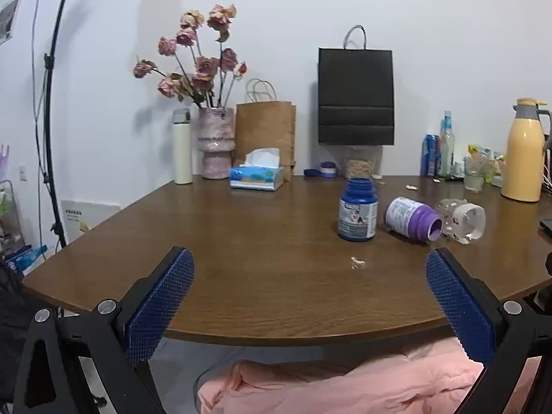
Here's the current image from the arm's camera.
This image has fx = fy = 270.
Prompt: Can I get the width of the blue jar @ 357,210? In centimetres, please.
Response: About 6.1 centimetres across.

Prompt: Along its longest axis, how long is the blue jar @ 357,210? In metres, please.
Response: Roughly 0.105 metres at its longest.

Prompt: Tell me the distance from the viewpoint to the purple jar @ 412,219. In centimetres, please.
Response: I'd estimate 41.0 centimetres.

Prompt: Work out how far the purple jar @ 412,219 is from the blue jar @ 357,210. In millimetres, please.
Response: Roughly 90 millimetres in a straight line.

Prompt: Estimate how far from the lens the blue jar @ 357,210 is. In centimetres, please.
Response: Close to 42.0 centimetres.

